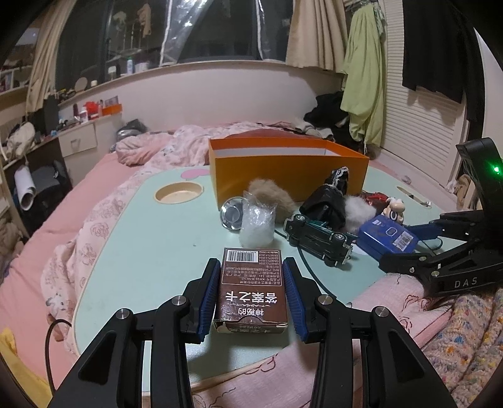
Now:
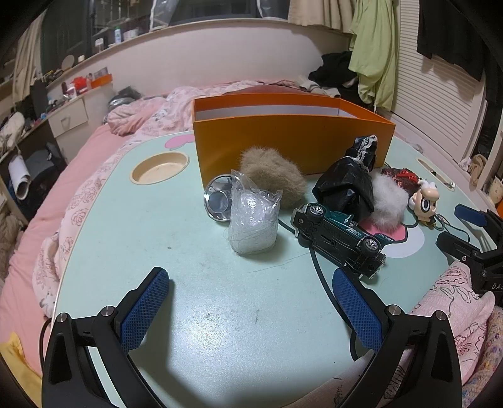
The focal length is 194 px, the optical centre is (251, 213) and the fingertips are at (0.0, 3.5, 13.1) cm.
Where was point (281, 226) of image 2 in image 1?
[276, 234]
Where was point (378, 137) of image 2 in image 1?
[352, 168]
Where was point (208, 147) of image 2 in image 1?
[223, 177]
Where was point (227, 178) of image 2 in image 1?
[239, 199]
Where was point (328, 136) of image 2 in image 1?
[312, 171]
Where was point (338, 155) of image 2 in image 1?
[319, 183]
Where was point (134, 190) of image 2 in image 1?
[158, 208]
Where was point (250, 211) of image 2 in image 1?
[256, 216]
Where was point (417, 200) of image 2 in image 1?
[386, 213]
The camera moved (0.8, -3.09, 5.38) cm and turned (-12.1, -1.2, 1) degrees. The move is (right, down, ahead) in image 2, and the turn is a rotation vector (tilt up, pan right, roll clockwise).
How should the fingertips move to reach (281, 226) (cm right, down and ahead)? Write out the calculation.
In image 1: (276, 234)
Lens distortion: small
Corrected for the turn = (276, 234) rotated by (12.1, 1.2, -1) degrees = (280, 192)
Shift in y = 192 - 226 = -34 px
Pixels from centre = 192 - 213 = -21 px
Depth = (focal length * move down - pixels from centre * move ahead) / shift = (194 * (-3.09) - (-21) * 5.38) / (-34) = (-599.46 - (-112.98)) / (-34) = -486.48 / (-34) = 14.3 cm
Right of the camera = (x - centre x) * depth / focal length = (281 - 251) * 14.3 / 194 = 2.2 cm
Down from the camera = (y - centre y) * depth / focal length = (226 - 213) * 14.3 / 194 = 1.0 cm
From the fingertips = (right, down, depth) - fingertips = (2.2, 1.0, 14.3) - (0.0, 3.5, 13.1) = (2.2, -2.5, 1.2) cm
Between the fingers? no
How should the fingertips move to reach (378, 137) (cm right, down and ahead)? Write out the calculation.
In image 1: (352, 168)
Lens distortion: too large to triangulate
Estimated depth ≈ 18.2 cm
Right of the camera ≈ 15.2 cm
Down from the camera ≈ -9.1 cm
From the fingertips = (right, down, depth) - fingertips = (15.2, -9.1, 18.2) - (0.0, 3.5, 13.1) = (15.2, -12.6, 5.1) cm
Between the fingers? no
